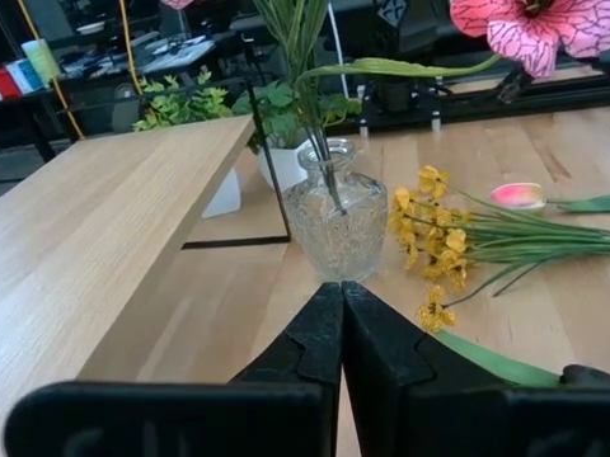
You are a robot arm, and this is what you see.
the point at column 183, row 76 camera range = 1883 mm.
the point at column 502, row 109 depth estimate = 617 mm.
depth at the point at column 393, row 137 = 641 mm.
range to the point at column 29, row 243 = 255 mm.
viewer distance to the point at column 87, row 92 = 2119 mm.
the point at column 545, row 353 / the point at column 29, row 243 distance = 357 mm.
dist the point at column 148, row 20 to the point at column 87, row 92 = 1187 mm.
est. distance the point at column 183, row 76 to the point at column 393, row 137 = 1531 mm.
